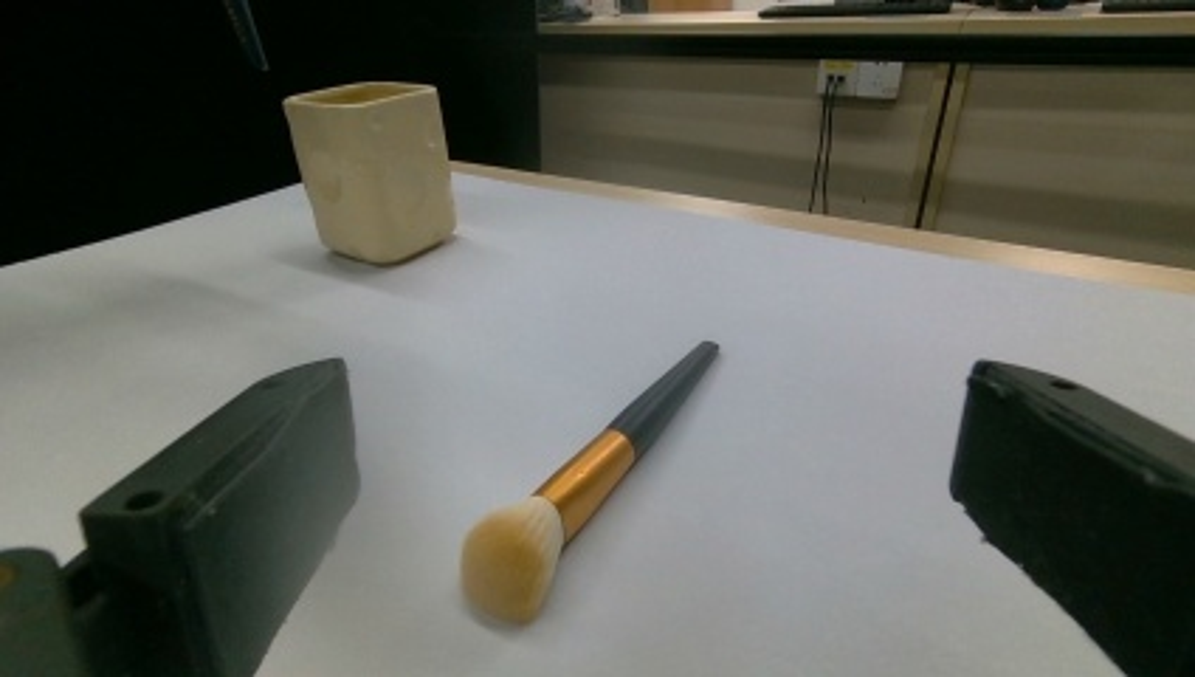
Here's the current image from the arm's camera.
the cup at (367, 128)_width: 0.097m.
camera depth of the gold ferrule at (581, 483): 0.209m.
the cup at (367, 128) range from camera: 0.378m.
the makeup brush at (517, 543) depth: 0.180m.
